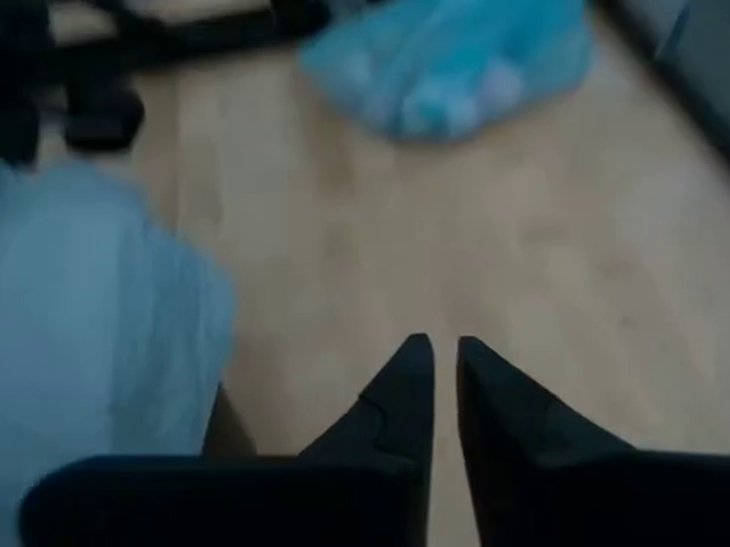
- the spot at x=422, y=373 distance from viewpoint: 84 mm
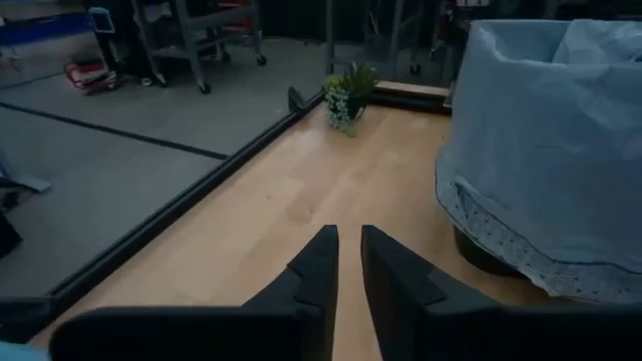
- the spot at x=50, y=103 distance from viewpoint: 3284 mm
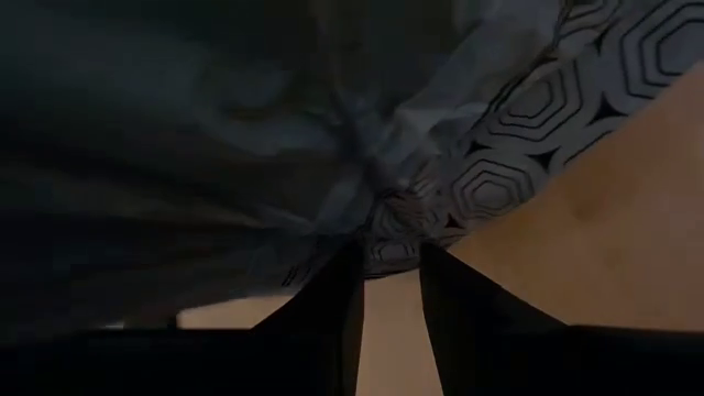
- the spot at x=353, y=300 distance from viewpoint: 79 mm
